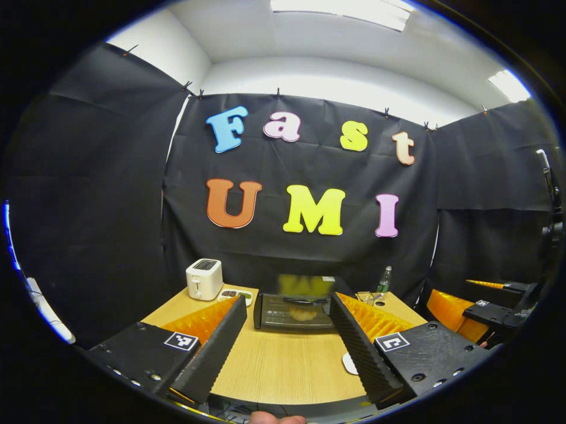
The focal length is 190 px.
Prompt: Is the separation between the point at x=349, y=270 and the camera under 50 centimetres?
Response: No.

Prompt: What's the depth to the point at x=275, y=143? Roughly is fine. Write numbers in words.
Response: One hundred two centimetres.

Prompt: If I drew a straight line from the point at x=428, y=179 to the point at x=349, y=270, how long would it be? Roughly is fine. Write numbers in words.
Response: Eighty-six centimetres.

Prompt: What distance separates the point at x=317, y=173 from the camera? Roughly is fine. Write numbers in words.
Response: One hundred four centimetres.

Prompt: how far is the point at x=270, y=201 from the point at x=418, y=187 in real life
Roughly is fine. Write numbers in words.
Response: Ninety-three centimetres.

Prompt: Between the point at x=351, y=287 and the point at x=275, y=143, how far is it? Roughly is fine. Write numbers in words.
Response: One hundred five centimetres.

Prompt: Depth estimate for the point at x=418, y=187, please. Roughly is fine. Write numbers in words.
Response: Ninety-seven centimetres.

